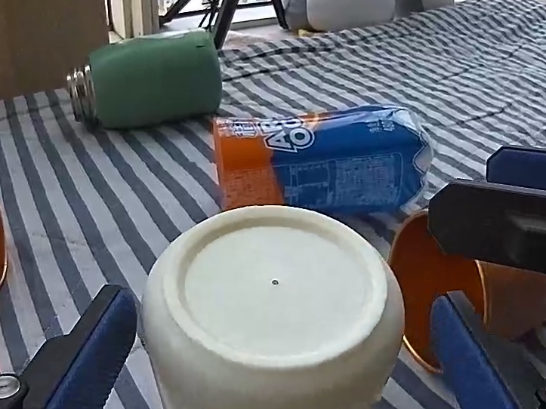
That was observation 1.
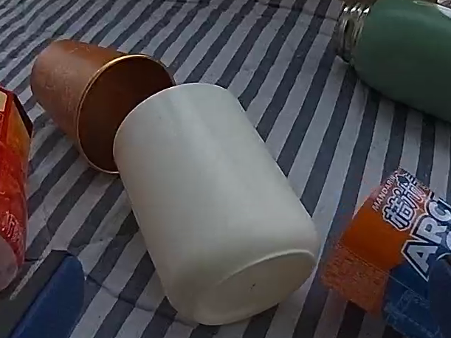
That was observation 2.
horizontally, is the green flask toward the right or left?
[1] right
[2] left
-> [1] right
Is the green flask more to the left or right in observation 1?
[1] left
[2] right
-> [1] left
